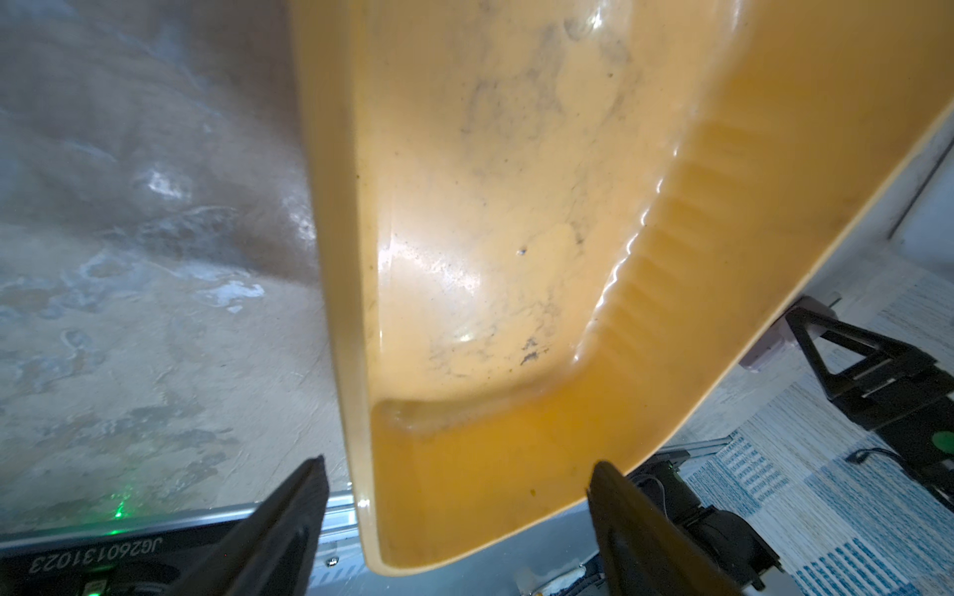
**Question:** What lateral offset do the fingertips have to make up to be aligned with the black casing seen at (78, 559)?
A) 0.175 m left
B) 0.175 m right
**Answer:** A

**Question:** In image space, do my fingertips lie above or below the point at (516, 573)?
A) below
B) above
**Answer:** B

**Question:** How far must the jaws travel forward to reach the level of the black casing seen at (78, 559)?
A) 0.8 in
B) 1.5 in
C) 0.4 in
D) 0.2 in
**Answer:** A

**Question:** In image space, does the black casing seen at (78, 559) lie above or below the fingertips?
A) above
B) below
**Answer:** B

